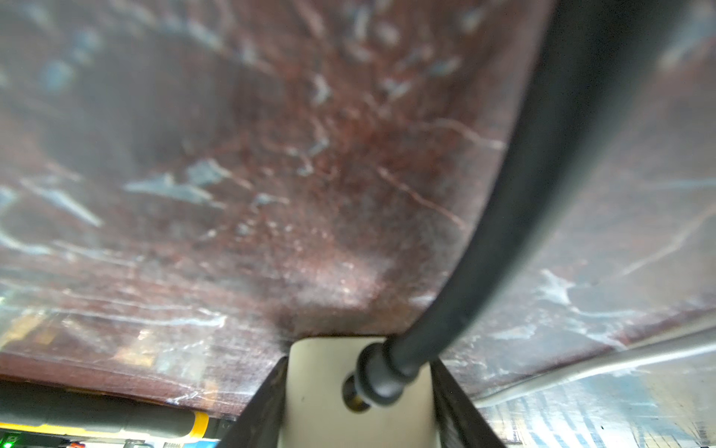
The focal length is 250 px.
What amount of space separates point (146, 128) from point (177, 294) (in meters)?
0.046

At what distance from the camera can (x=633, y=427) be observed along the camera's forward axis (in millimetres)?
224

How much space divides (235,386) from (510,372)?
0.137 meters

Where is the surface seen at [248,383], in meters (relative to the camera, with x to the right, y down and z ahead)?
(-0.057, 0.078, 0.130)

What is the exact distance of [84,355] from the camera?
10.1cm

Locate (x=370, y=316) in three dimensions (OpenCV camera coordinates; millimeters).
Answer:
(3, 24, 70)

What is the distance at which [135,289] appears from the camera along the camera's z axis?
0.062m

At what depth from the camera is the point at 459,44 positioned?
25 mm

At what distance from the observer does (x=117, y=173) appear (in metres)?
0.037

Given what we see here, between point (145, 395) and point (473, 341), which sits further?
point (145, 395)

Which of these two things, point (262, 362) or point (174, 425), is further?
point (174, 425)

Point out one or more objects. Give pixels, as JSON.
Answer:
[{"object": "dark cord", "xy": [523, 193]}]

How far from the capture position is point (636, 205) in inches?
1.56

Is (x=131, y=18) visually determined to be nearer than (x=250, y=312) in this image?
Yes

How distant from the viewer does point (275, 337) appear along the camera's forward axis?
83 mm

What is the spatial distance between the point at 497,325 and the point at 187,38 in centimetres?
8.8

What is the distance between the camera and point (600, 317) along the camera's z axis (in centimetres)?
6.8

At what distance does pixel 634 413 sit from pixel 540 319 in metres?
0.201
